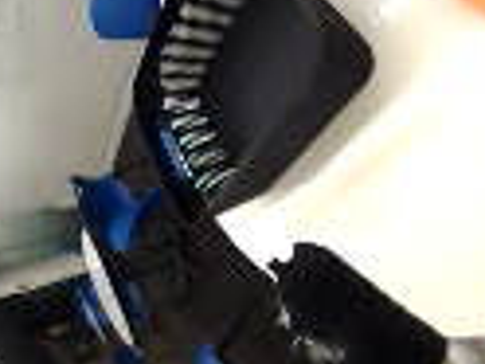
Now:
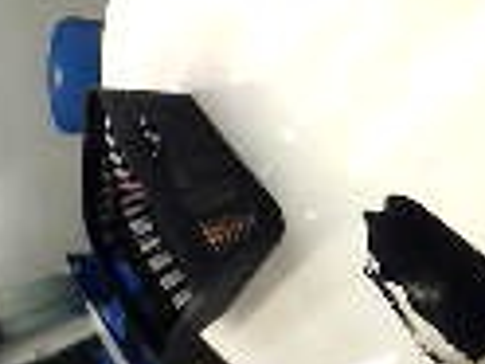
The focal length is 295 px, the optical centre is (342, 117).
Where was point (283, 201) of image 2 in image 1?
[378, 42]
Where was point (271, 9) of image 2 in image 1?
out of view
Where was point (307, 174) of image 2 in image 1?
[409, 13]
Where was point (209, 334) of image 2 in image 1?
[238, 223]
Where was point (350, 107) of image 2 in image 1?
out of view
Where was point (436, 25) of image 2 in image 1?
out of view
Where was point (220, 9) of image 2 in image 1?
out of view
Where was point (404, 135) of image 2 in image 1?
out of view
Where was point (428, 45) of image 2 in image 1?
out of view
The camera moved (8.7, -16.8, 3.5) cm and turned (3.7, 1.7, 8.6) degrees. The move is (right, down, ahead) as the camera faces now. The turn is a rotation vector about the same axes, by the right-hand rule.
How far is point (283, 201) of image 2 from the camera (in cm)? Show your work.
Same point in image 1: (378, 42)
Lens distortion: small
Corrected for the turn = (378, 42) rotated by (-3.7, -1.7, -8.6) degrees = (359, 58)
Shift in y = 58 - 201 = -143 px
Pixels from centre = 58 - 117 = -59 px
Depth = (focal length * move down - pixels from centre * move ahead) / shift = (295 * (-16.8) - (-59) * 3.5) / (-143) = (-4956 - (-206.5)) / (-143) = -4749.5 / (-143) = 33.2 cm
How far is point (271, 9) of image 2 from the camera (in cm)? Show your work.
Same point in image 1: out of view, so can't triangulate
Depth ≈ 30.4 cm
